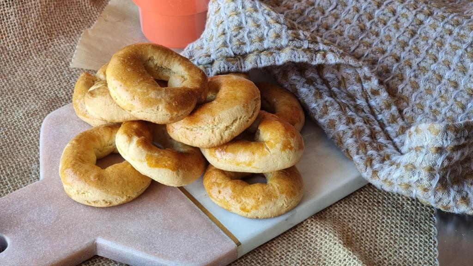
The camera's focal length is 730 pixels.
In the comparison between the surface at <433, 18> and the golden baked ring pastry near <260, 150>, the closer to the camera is the golden baked ring pastry near <260, 150>.
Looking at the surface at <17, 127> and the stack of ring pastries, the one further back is the surface at <17, 127>.
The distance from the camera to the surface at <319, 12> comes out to 0.739 m.
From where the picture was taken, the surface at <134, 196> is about 0.626 m away.
